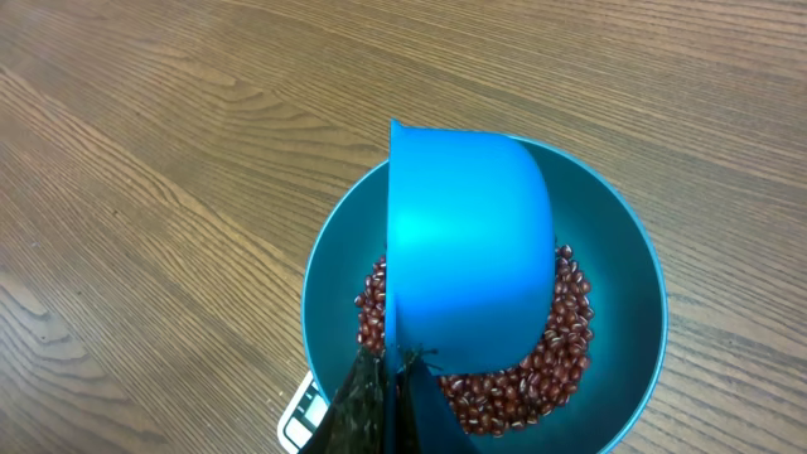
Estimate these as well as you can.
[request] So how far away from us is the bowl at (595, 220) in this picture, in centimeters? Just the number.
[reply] 20.9
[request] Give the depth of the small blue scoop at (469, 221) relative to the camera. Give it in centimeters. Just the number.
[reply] 10.6
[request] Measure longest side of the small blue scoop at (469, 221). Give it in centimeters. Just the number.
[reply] 7.4
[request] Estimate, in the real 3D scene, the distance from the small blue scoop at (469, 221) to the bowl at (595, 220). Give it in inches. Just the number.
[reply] 5.2
